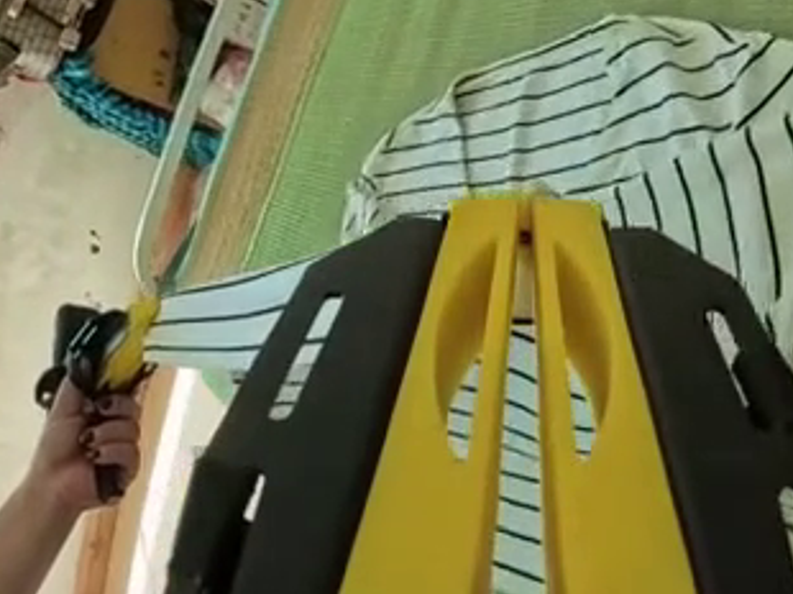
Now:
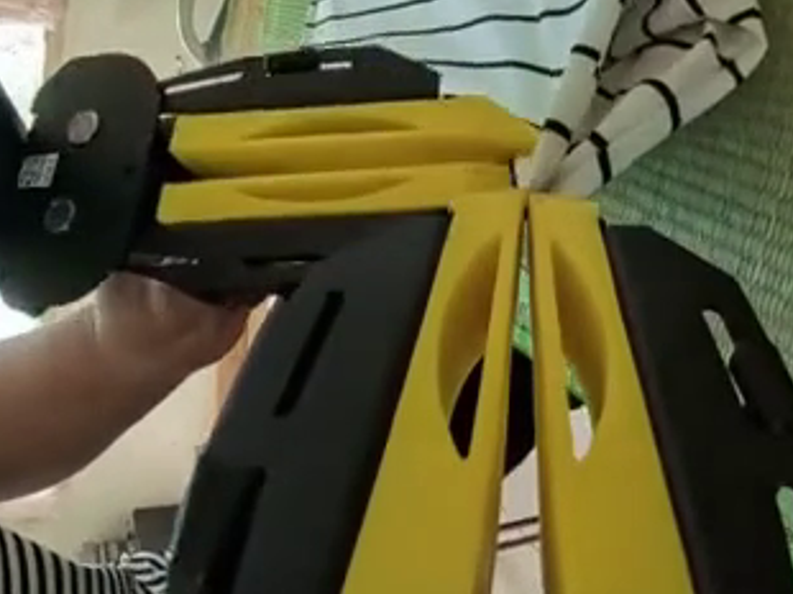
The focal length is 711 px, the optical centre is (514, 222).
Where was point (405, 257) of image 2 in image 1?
on the gripper
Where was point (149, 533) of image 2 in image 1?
out of view
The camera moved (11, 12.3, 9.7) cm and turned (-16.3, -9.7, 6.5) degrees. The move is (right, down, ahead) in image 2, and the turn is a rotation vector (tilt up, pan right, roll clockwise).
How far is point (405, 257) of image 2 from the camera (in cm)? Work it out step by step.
Same point in image 1: it moves with the camera, so can't triangulate
Estimated depth ≈ 10.2 cm
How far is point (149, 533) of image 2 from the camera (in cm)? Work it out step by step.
Same point in image 1: out of view, so can't triangulate
Estimated depth ≈ 314.8 cm
